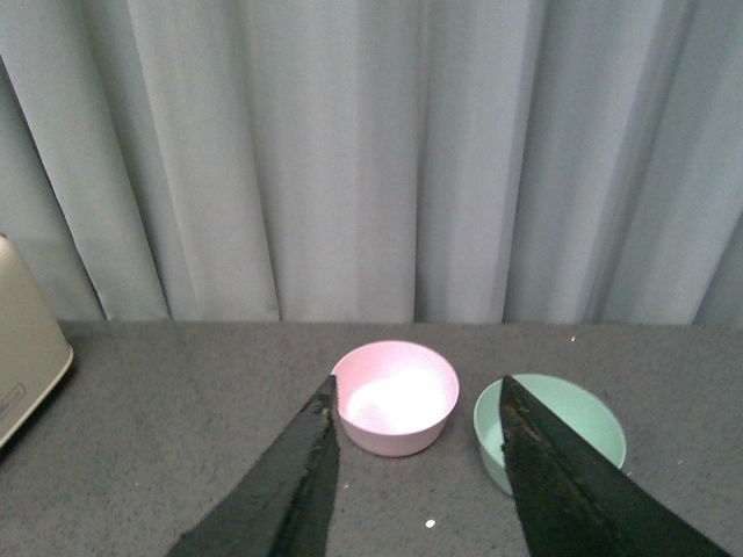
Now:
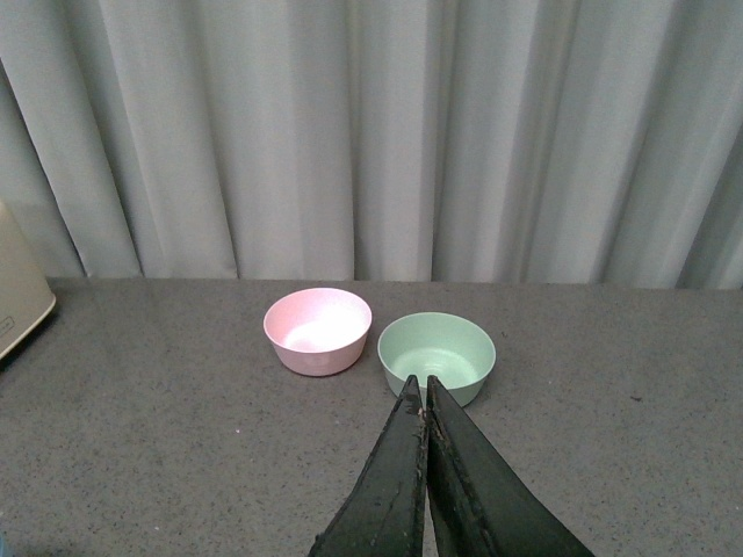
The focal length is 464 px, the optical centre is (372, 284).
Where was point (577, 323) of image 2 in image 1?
[689, 377]
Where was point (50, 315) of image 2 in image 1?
[67, 373]
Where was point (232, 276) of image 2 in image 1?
[274, 319]
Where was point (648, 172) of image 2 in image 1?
out of view
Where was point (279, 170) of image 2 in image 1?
[334, 198]
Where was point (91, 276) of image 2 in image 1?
[111, 320]
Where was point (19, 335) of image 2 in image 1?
[30, 403]
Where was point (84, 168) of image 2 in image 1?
[105, 199]
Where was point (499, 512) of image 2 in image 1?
on the gripper
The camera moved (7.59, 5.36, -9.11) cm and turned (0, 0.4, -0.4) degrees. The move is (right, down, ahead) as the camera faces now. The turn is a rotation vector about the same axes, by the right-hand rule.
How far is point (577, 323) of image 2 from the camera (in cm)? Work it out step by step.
Match in image 1: (689, 377)
Lens distortion: small
Without the rotation = (689, 377) rotated by (0, -0.4, 0.4) degrees = (684, 379)
Disparity in x = 684 - 577 = 107 px
Pixels from centre = 684 - 372 = 312 px
Depth = (focal length · move right - pixels from centre · move ahead) / disparity = (464 · 7.59 - 312 · (-9.11)) / 107 = (3521.76 - (-2842.32)) / 107 = 6364.08 / 107 = 59.5 cm
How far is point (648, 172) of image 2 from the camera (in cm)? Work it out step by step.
Match in image 1: out of view, so can't triangulate
Estimated depth ≈ 62.3 cm
